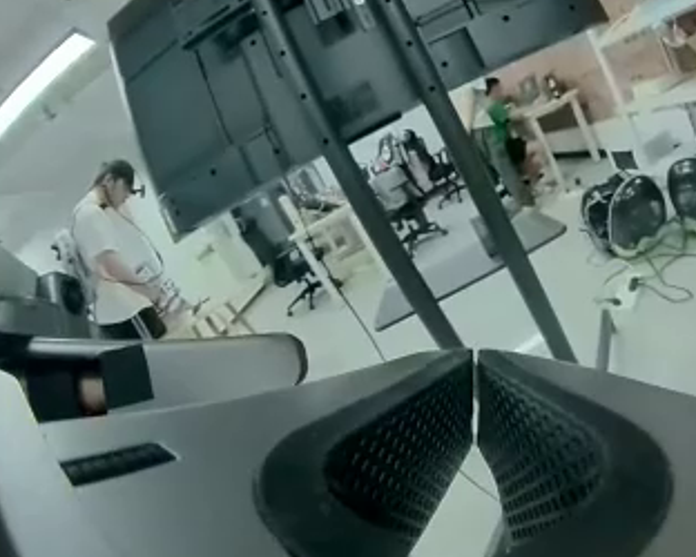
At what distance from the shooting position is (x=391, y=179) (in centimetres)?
324.2

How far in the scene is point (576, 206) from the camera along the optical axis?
1999 mm

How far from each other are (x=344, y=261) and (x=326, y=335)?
53.32 inches

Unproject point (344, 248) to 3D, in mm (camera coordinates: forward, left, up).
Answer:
(4030, 43, 338)

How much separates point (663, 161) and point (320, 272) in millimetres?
2775

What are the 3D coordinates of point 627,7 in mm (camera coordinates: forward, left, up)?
(1235, -1761, 1776)

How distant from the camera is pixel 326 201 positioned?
2914mm

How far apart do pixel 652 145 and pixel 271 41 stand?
2384 mm

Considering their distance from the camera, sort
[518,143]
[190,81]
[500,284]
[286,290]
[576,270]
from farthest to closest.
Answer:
1. [286,290]
2. [518,143]
3. [500,284]
4. [576,270]
5. [190,81]

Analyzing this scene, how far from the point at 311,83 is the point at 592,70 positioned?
9.592 feet

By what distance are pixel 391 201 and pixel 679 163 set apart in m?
2.664

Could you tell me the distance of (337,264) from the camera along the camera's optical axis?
406.2 cm

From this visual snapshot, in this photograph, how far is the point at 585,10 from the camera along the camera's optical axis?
0.426m

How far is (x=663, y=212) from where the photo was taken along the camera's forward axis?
39.76 inches

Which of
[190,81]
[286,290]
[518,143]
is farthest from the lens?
[286,290]

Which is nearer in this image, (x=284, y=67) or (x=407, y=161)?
(x=284, y=67)

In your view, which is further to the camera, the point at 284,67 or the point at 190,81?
the point at 190,81

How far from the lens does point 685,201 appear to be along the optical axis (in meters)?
0.889

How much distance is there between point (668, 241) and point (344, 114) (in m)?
1.537

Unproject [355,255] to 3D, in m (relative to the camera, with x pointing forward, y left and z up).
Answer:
(3.977, -0.083, 0.260)

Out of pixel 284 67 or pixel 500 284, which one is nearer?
pixel 284 67

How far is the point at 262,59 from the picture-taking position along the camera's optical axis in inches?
26.20

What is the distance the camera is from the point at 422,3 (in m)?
0.542
